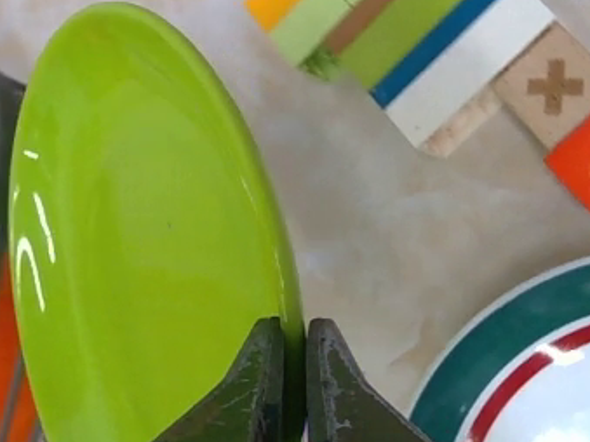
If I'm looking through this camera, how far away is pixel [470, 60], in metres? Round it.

Approximately 0.26 m.

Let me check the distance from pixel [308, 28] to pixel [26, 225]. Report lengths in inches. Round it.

Approximately 5 in.

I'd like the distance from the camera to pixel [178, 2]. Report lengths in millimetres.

Approximately 358 mm.

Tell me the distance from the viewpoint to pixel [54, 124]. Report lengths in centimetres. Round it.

Approximately 22 cm.

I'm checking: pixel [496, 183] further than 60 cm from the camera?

No.

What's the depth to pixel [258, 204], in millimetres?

Approximately 143 mm.

